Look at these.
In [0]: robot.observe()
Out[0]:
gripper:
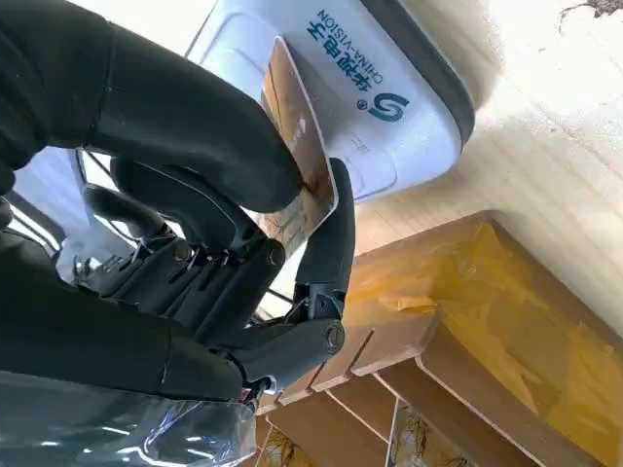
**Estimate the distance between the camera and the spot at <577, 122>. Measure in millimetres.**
Approximately 130 millimetres.

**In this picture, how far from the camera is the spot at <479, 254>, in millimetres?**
It's 170 millimetres away.

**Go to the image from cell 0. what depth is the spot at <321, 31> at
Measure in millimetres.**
120 millimetres, roughly.

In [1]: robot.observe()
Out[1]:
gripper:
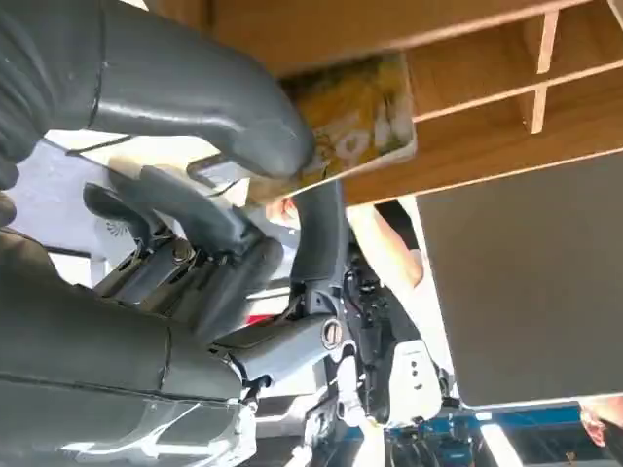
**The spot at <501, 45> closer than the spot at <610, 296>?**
Yes.

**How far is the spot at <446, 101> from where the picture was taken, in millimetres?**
It's 131 millimetres away.

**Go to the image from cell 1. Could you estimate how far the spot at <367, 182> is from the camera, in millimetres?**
It's 165 millimetres away.

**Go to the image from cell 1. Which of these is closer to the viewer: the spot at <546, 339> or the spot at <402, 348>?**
That's the spot at <546, 339>.

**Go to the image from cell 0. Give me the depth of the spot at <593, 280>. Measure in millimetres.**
Roughly 180 millimetres.

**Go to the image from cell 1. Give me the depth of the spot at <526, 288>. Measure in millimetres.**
Its depth is about 251 millimetres.

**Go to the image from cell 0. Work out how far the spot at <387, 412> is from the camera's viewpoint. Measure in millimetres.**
I'd say 185 millimetres.

